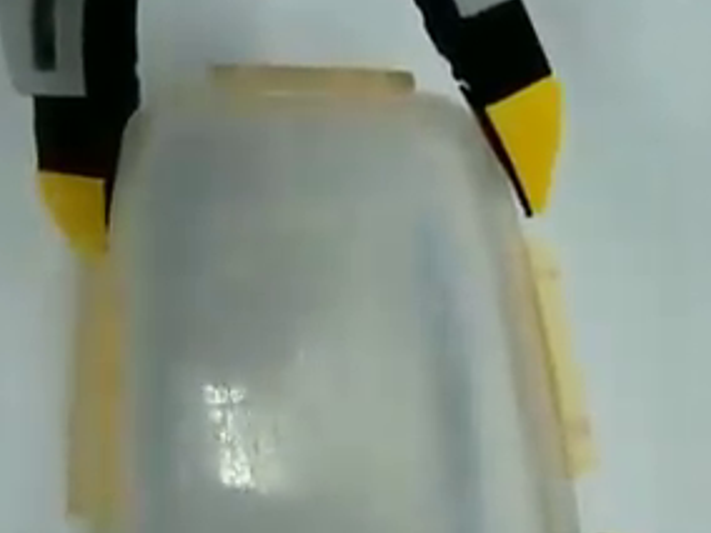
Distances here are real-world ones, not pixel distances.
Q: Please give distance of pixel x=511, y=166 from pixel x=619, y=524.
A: 15.1 cm
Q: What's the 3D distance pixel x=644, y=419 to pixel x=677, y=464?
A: 2.8 cm
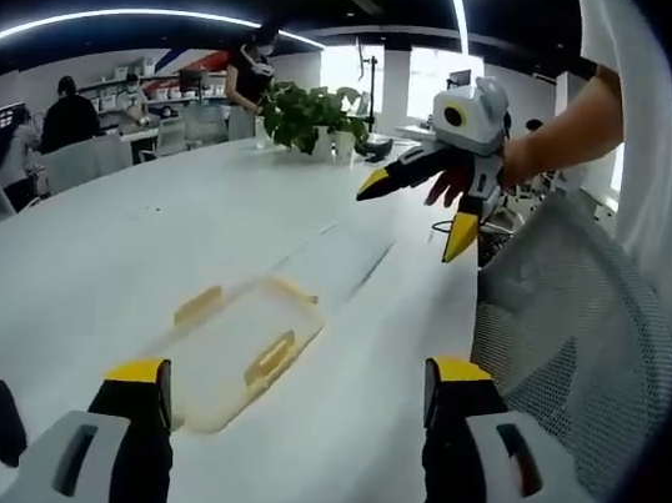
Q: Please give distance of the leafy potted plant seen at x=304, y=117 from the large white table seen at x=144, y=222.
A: 56.4 cm
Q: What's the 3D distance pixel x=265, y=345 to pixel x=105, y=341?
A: 17.8 cm
